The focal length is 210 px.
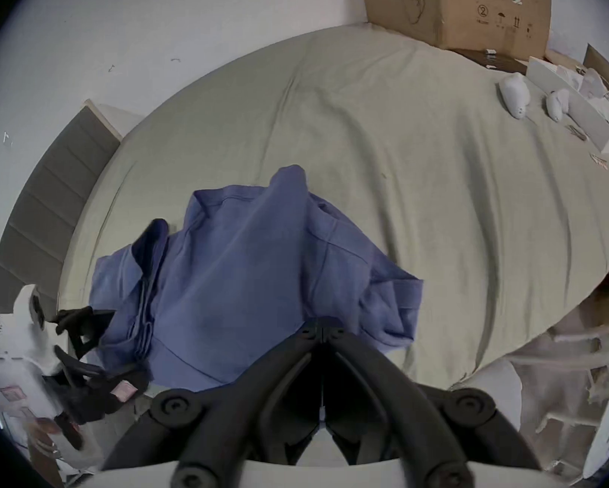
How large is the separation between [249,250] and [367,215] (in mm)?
102

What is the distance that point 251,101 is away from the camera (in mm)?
351

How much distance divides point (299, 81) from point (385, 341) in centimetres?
43.8

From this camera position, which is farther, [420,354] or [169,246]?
[169,246]

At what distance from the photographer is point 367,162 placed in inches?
7.73

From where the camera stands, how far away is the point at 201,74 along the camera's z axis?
73.2 cm

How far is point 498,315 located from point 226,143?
0.391m

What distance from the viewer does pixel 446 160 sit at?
0.171m

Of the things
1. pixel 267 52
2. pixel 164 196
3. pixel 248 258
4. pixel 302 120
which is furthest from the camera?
pixel 267 52

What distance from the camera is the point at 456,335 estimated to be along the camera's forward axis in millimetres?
117

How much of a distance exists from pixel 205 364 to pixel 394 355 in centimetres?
15.9

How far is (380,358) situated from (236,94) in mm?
552

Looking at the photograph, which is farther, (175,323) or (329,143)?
(329,143)

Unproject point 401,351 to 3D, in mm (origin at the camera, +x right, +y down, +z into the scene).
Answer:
(67, 76, 127)

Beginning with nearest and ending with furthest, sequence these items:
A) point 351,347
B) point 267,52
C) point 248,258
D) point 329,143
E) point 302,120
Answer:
point 351,347 < point 248,258 < point 329,143 < point 302,120 < point 267,52

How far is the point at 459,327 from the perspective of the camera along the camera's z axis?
11.7 cm

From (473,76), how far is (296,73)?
14.70 inches

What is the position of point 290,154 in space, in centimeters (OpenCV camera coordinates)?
(-1.8, -10.5, 23.6)

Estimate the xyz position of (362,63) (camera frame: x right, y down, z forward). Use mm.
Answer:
(112, -366, 314)

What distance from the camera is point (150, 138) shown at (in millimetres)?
511

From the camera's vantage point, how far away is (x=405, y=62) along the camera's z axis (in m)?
0.284

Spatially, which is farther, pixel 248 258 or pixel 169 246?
pixel 169 246

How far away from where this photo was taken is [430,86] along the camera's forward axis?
9.14 inches
